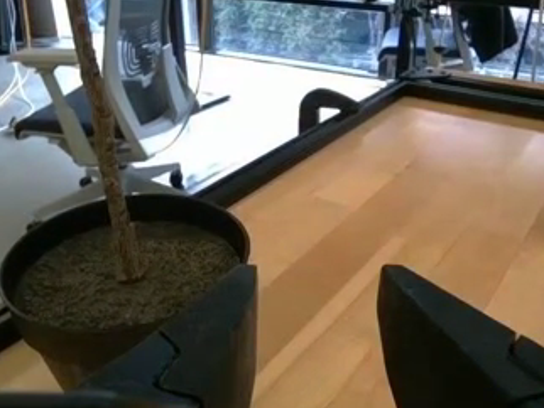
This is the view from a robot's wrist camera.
**Give the straight-line distance between the plant pot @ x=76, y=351 and the tool tip. (Unit: centimetres)**
16.9 cm.

